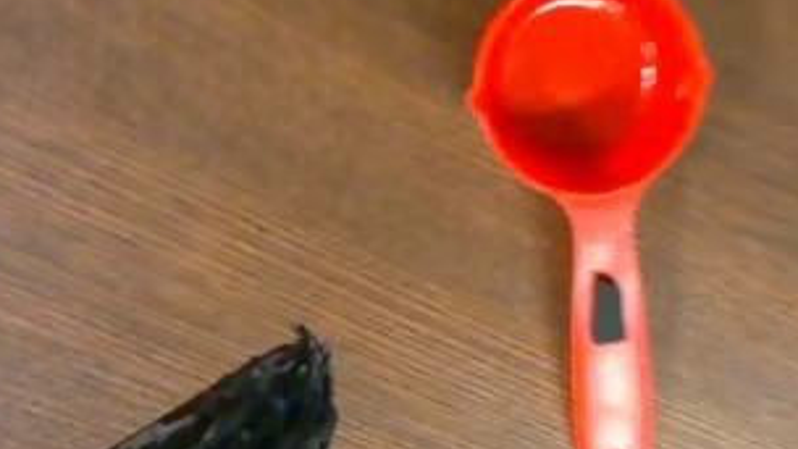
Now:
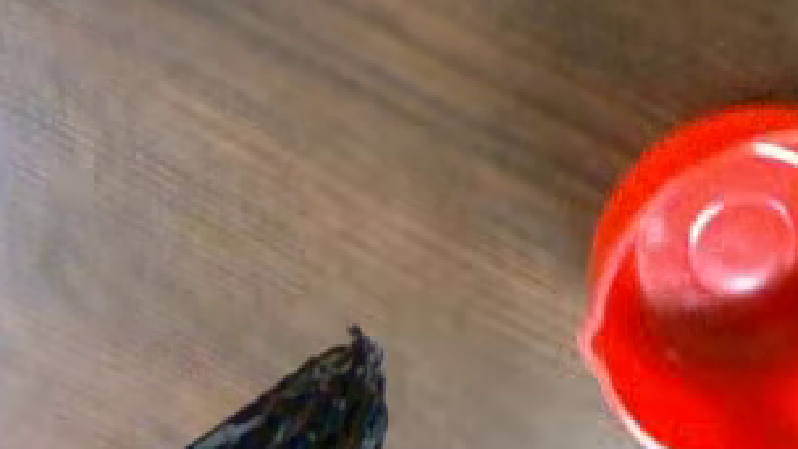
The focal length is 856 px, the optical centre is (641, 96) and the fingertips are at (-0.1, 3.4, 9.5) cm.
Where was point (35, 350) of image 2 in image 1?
[92, 152]
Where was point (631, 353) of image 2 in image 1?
[501, 117]
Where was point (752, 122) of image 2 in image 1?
out of view
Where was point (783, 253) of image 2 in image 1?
[595, 72]
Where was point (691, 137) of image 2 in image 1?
out of view
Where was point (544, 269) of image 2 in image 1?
[443, 93]
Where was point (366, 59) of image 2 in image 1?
out of view
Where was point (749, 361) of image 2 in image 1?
[577, 144]
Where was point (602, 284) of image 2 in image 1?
[480, 71]
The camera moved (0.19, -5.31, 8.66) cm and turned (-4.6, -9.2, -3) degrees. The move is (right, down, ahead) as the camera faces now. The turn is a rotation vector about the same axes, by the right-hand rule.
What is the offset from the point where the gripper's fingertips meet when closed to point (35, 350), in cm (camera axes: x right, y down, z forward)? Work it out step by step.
Same point in image 1: (92, 152)
Lens distortion: small
Corrected for the turn = (92, 152) rotated by (4.6, 9.2, 3) degrees = (269, 58)
Parallax in y = 58 - 350 = -292 px
Pixels from centre = 58 - 96 = -38 px
Depth = (focal length * move down - pixels from centre * move ahead) / parallax = (856 * (-5.31) - (-38) * 8.66) / (-292) = (-4545.36 - (-329.08)) / (-292) = -4216.28 / (-292) = 14.4 cm
Right of the camera ~ -10.3 cm
Down from the camera ~ 4.4 cm
From the fingertips = (right, down, depth) - fingertips = (-10.3, 4.4, 14.4) - (-0.1, 3.4, 9.5) = (-10.2, 1.0, 4.9) cm
Would the fingertips close on that exact spot? no
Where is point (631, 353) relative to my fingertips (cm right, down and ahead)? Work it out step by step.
Same point in image 1: (501, 117)
Lens distortion: small
Corrected for the turn = (501, 117) rotated by (4.6, 9.2, 3) degrees = (640, 45)
Parallax in y = 45 - 353 = -308 px
Pixels from centre = 45 - 96 = -51 px
Depth = (focal length * move down - pixels from centre * move ahead) / parallax = (856 * (-5.31) - (-51) * 8.66) / (-308) = (-4545.36 - (-441.66)) / (-308) = -4103.7 / (-308) = 13.3 cm
Right of the camera = (x - centre x) * depth / focal length = (631 - 641) * 13.3 / 856 = -0.2 cm
Down from the camera = (y - centre y) * depth / focal length = (353 - 96) * 13.3 / 856 = 4.0 cm
From the fingertips = (right, down, depth) - fingertips = (-0.2, 4.0, 13.3) - (-0.1, 3.4, 9.5) = (-0.1, 0.6, 3.8) cm
Would the fingertips close on that exact spot? no
